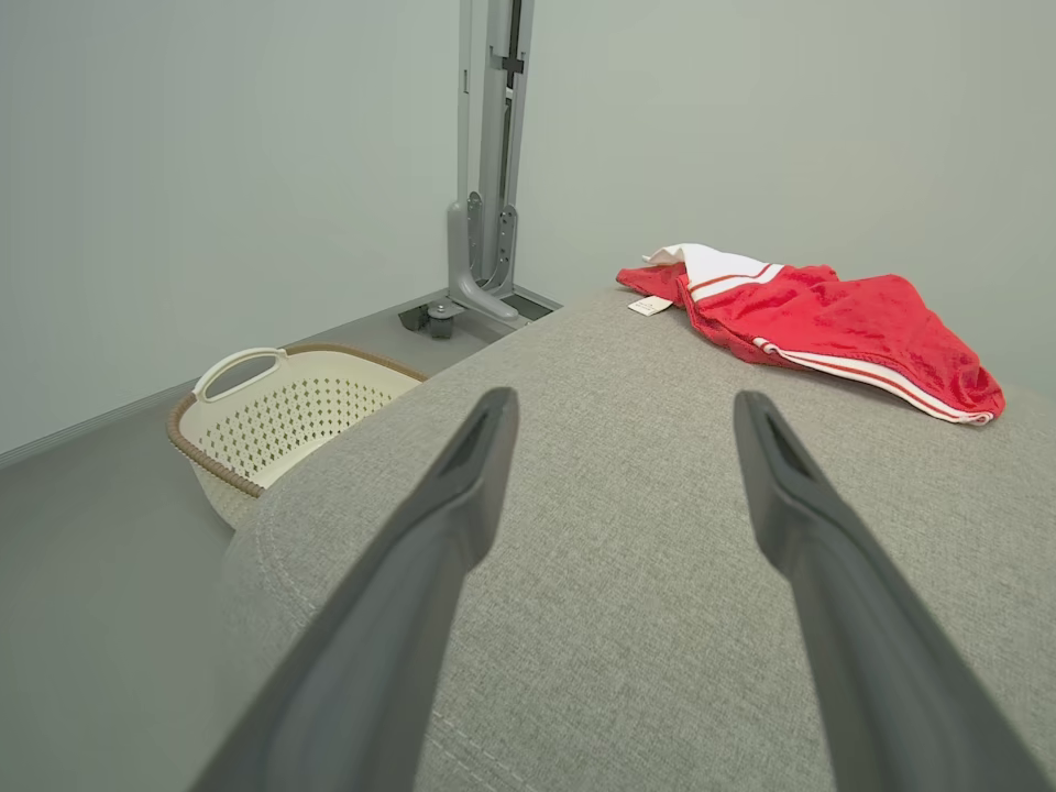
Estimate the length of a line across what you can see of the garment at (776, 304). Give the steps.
True span: about 28.2 cm
Edges: (647, 266), (980, 365)
Apparent span = sqrt((980 - 647)^2 + (365 - 266)^2) = 347 px
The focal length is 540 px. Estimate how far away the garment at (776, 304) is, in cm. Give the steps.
Depth = focal length * true span / apparent span = 540 * 28.2 / 347 = 43.9 cm
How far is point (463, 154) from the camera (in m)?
0.94
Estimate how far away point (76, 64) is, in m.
0.48
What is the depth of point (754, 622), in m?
0.23
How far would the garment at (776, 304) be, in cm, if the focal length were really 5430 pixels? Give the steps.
Depth = focal length * true span / apparent span = 5430 * 28.2 / 347 = 441.3 cm
